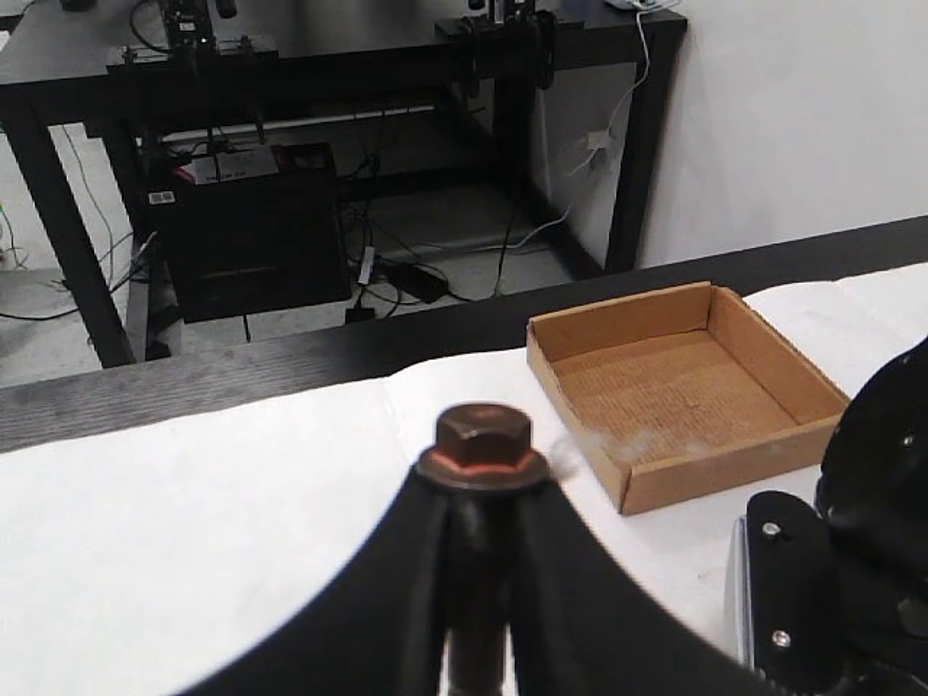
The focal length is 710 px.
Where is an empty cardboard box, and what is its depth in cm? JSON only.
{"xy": [682, 386], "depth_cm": 51.4}
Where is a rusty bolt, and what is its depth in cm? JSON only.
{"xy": [480, 441], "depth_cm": 10.9}
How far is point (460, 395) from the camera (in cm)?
50.9
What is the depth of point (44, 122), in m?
1.143
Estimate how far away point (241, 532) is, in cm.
41.9
